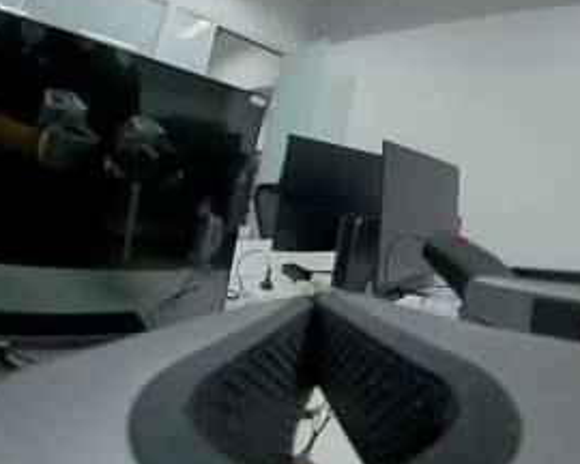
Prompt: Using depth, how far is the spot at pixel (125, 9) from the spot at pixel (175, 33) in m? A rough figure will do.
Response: 0.5

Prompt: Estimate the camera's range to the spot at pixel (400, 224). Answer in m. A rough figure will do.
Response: 0.8

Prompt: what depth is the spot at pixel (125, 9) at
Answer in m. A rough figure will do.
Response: 2.1

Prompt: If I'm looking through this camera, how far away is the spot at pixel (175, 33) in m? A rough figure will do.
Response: 2.4

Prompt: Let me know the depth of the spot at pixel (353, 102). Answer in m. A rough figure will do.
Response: 2.9

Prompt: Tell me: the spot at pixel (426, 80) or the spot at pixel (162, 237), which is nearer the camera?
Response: spot at pixel (162, 237)

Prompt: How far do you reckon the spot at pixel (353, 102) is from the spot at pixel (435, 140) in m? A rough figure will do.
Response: 0.9

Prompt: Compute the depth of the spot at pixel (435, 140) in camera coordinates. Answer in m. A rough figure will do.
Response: 2.3

